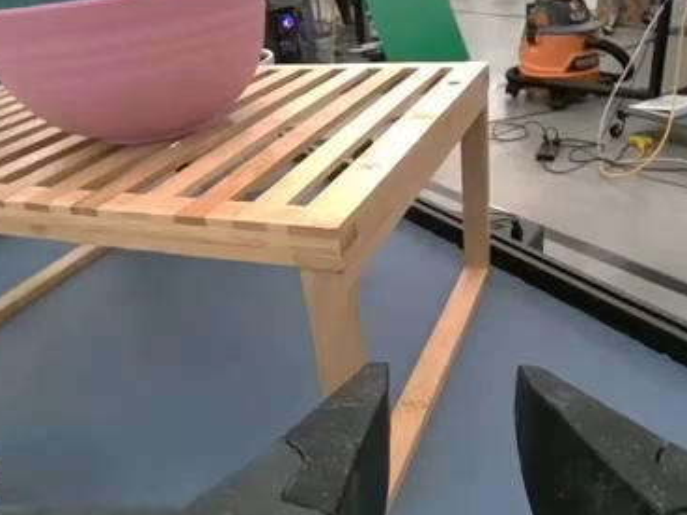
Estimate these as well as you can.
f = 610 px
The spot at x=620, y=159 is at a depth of two hundred fifty-two centimetres.
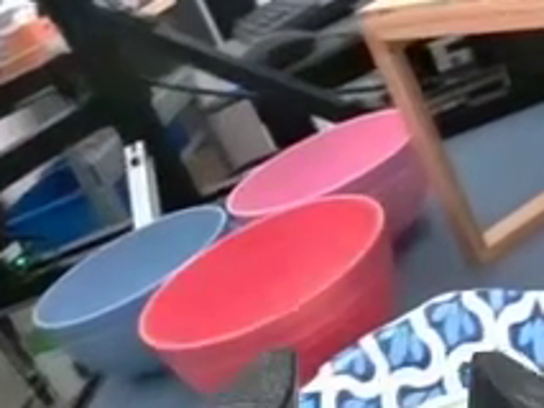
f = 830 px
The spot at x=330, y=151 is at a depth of sixty-six centimetres.
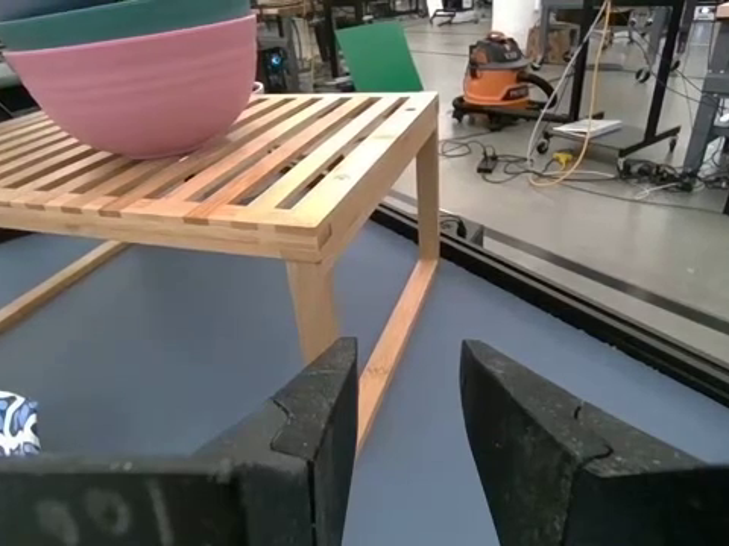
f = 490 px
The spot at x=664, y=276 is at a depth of one hundred seventy-four centimetres.
